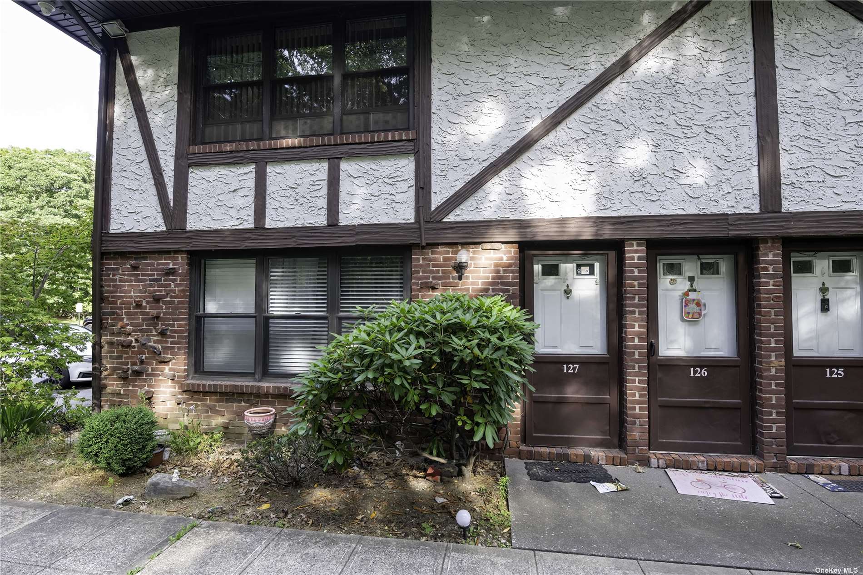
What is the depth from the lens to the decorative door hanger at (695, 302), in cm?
396.3
